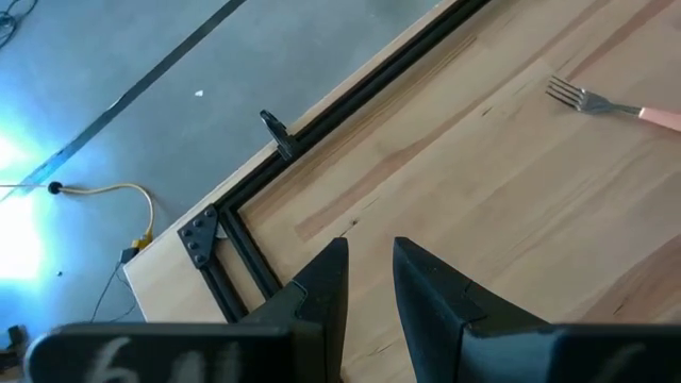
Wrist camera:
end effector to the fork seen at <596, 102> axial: 285mm
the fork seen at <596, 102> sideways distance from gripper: 263mm to the right
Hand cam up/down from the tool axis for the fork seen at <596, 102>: up
